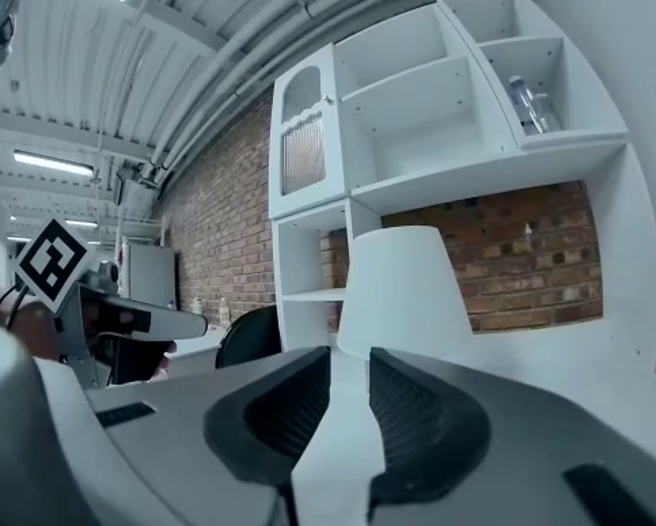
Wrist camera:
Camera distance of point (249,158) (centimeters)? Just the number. 129.2
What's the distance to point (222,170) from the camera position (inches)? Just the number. 59.9
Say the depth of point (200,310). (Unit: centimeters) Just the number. 150.2
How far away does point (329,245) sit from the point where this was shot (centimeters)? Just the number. 89.5
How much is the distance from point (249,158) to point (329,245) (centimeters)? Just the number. 93.8
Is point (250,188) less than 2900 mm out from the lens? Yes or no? Yes
